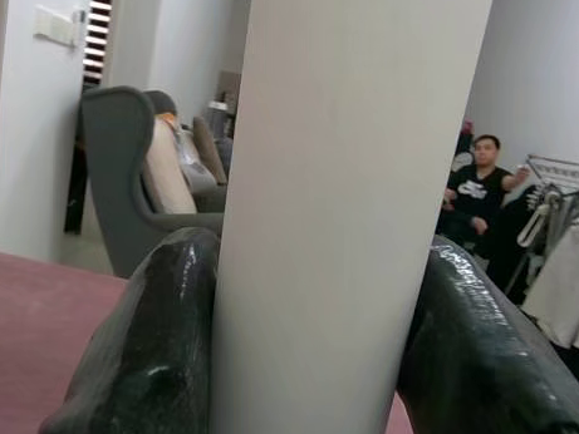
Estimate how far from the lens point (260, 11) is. Around 68 mm
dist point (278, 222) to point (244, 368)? Around 23 mm
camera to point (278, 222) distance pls Around 69 mm
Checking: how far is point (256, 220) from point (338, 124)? Around 17 mm
